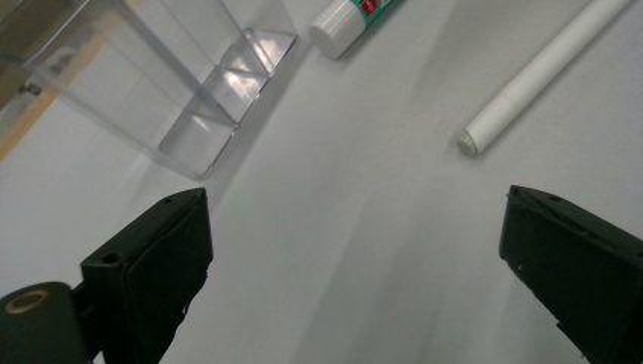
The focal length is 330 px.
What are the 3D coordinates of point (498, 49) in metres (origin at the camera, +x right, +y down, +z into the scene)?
(0.095, -0.071, 0.176)

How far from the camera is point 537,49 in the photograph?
16.8cm

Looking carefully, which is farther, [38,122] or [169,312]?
[38,122]

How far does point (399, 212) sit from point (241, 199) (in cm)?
8.9

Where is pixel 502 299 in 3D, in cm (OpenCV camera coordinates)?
(6.9, 4.5, 12.5)

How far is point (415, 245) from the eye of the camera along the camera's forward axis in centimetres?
14.5

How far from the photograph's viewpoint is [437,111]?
0.171 metres

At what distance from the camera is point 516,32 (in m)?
0.176

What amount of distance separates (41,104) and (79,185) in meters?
0.210

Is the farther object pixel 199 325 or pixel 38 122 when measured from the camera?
pixel 38 122

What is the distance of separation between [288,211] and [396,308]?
7.2cm

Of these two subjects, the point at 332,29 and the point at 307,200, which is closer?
the point at 307,200

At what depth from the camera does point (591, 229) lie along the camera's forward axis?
0.067 meters

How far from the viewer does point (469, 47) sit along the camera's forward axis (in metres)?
0.182

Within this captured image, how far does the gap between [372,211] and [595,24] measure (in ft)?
0.443

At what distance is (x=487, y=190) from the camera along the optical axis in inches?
5.71

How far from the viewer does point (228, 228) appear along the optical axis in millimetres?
183
